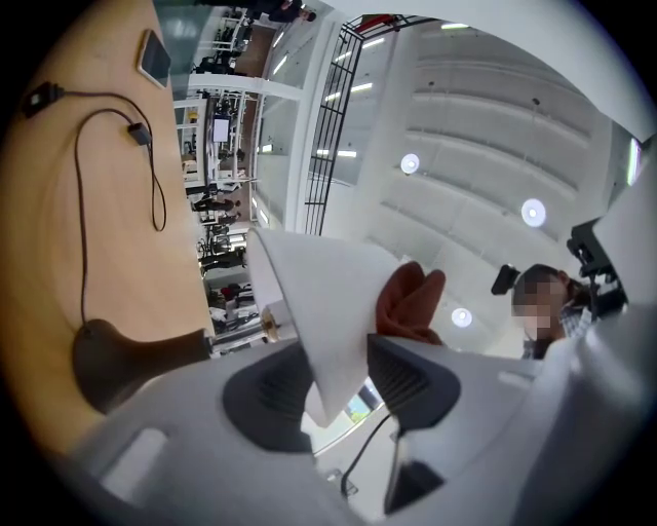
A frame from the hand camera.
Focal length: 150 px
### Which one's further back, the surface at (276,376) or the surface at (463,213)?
The surface at (463,213).

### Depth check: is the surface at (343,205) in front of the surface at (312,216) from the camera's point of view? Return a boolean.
False

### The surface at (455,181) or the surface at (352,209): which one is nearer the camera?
Going with the surface at (455,181).

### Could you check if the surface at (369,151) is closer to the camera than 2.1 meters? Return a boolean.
False

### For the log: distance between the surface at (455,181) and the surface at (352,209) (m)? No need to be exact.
3.1 meters

